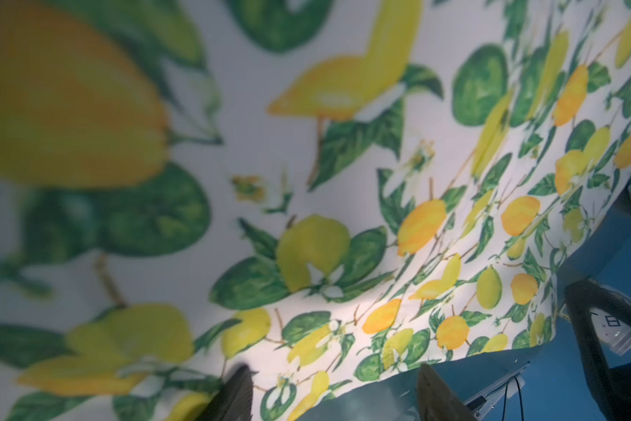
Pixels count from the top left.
Is the fingertip distance to the cloth at (306, 190) shorter than 12 cm?
[A] Yes
[B] No
Answer: A
